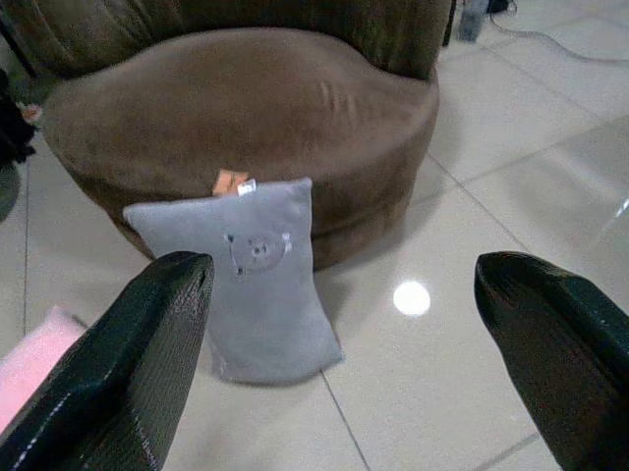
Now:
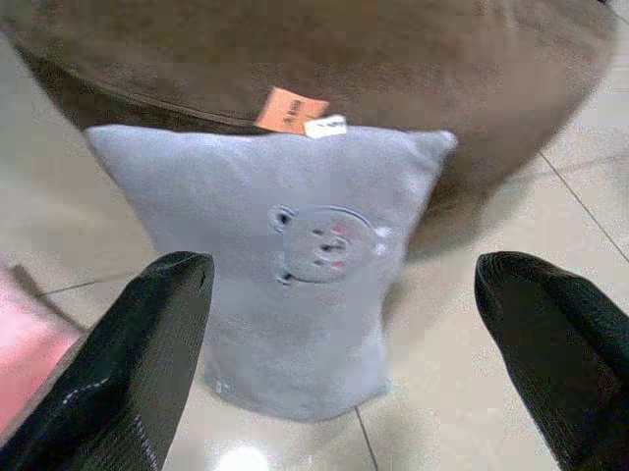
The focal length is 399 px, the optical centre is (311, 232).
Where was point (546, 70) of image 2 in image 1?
[378, 131]
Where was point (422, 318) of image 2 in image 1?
[362, 304]
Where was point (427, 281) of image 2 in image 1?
[364, 278]
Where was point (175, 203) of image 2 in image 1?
[173, 240]
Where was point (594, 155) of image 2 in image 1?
[486, 168]
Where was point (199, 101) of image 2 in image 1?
[180, 185]
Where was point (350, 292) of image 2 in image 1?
[279, 276]
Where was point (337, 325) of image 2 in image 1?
[279, 299]
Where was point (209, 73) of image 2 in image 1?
[184, 169]
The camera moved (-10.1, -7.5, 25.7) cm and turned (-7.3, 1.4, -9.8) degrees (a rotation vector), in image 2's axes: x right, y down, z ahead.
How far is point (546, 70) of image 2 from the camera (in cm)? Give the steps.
Same point in image 1: (378, 131)
Lens distortion: small
Without the rotation = (378, 131) rotated by (7.3, -1.4, 9.8) degrees = (392, 88)
Disparity in x = 392 - 546 = -154 px
Pixels from centre = 392 - 311 = 81 px
Depth = (focal length * move right - pixels from centre * move ahead) / disparity = (399 * (-10.1) - 81 * 25.7) / (-154) = (-4029.9 - 2081.7) / (-154) = -6111.6 / (-154) = 39.7 cm
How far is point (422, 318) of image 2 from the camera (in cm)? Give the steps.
Same point in image 1: (362, 304)
Lens distortion: small
Without the rotation = (362, 304) rotated by (7.3, -1.4, 9.8) degrees = (343, 259)
Disparity in x = 343 - 422 = -79 px
Pixels from centre = 343 - 311 = 32 px
Depth = (focal length * move right - pixels from centre * move ahead) / disparity = (399 * (-10.1) - 32 * 25.7) / (-79) = (-4029.9 - 822.4) / (-79) = -4852.3 / (-79) = 61.4 cm
